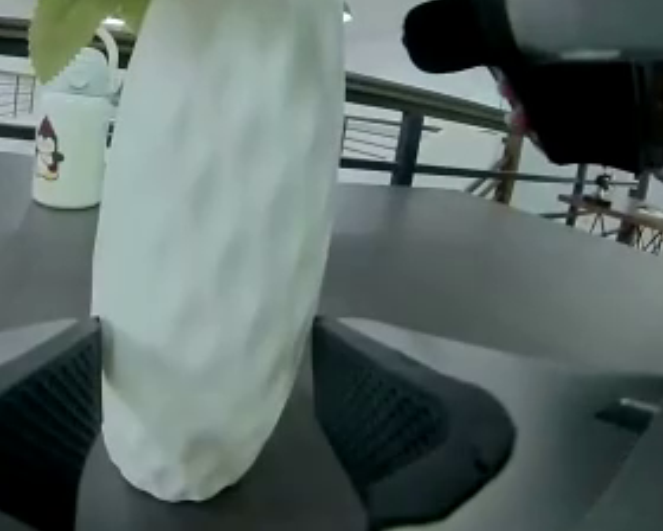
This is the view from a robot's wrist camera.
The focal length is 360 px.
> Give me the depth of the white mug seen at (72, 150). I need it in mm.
288 mm.
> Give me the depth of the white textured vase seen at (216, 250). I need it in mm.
77 mm.
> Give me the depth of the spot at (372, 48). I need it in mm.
4472 mm.
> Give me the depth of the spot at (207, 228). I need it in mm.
74 mm.
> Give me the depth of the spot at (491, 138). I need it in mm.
3580 mm.
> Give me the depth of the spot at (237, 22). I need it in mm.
59 mm.
